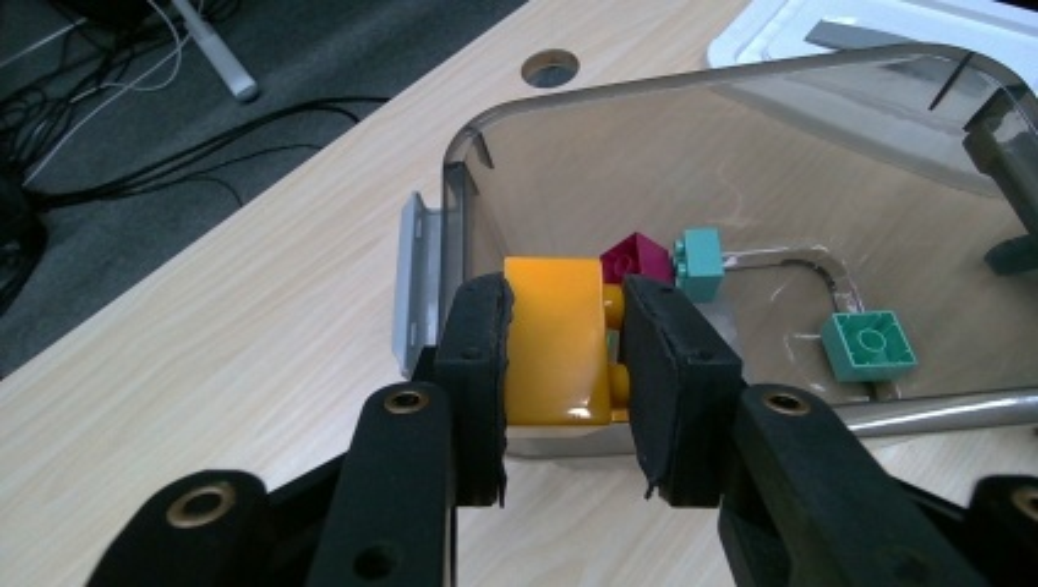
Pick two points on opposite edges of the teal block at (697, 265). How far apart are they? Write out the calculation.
Actual size ≈ 2.7 cm
Edges: (674, 265), (723, 265)
Size in pixels = 723 - 674 = 49 px
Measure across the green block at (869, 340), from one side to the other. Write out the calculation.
Actual size ≈ 3.8 cm
Edges: (869, 311), (869, 382)
Size in pixels = 382 - 311 = 71 px
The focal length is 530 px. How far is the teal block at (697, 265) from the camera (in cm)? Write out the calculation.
Depth = focal length * actual size / size in pixels = 530 * 2.7 / 49 = 29.2 cm
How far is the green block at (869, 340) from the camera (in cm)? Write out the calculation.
Depth = focal length * actual size / size in pixels = 530 * 3.8 / 71 = 28.4 cm
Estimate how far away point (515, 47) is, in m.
0.471
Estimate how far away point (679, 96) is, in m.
0.243
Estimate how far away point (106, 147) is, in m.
1.463
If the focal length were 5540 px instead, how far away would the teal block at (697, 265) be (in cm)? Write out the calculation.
Depth = focal length * actual size / size in pixels = 5540 * 2.7 / 49 = 305.3 cm
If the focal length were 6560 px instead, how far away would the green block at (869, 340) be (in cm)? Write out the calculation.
Depth = focal length * actual size / size in pixels = 6560 * 3.8 / 71 = 351.1 cm
